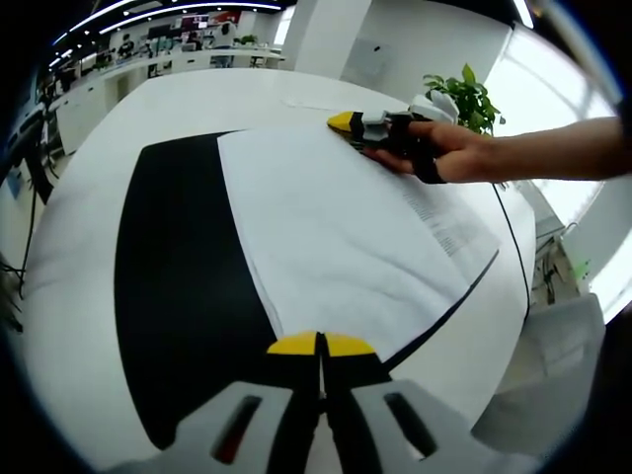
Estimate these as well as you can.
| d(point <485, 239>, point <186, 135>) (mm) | 467 |
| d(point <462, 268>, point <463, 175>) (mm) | 104 |
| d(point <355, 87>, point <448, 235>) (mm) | 1005 |
